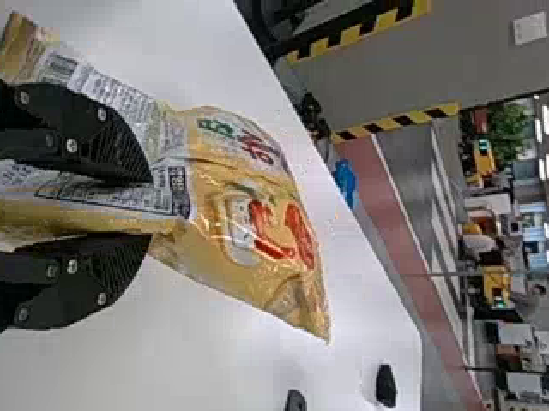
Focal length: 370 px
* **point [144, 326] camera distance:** 30.9cm.
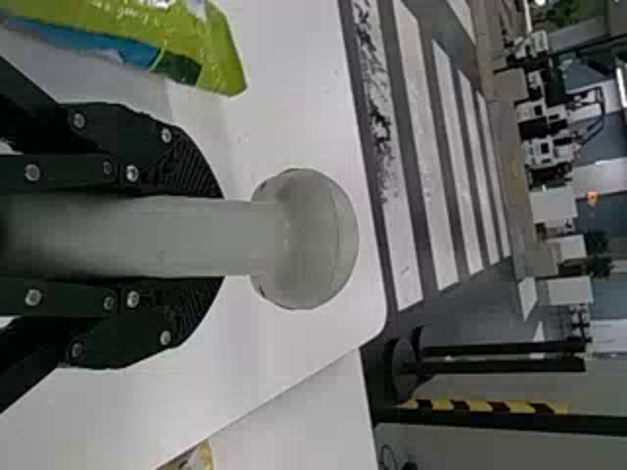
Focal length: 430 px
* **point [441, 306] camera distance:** 298.9cm.
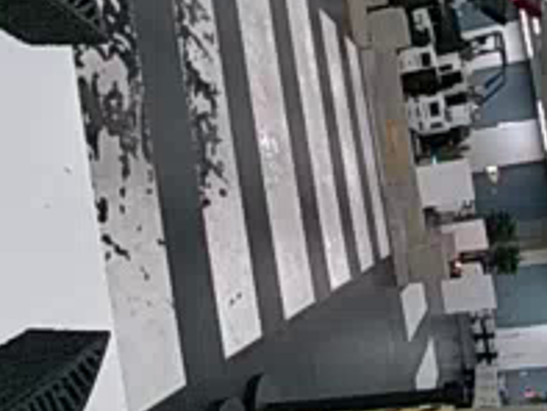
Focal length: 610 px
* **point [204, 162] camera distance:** 256.6cm.
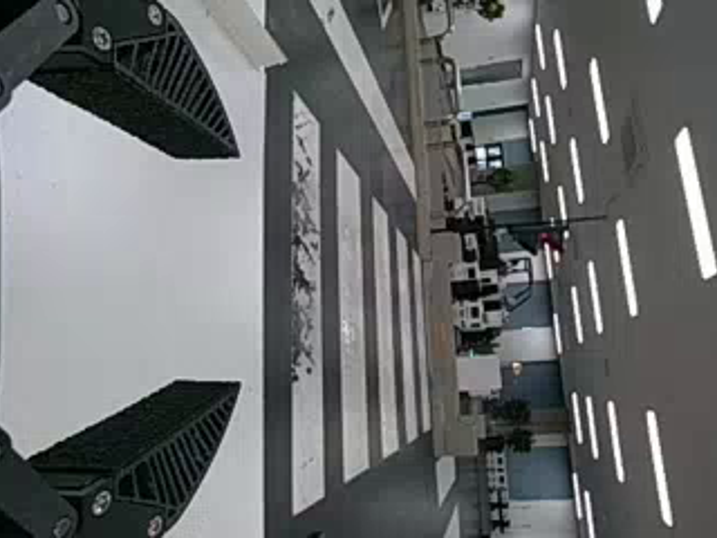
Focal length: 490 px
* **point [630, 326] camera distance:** 603.4cm.
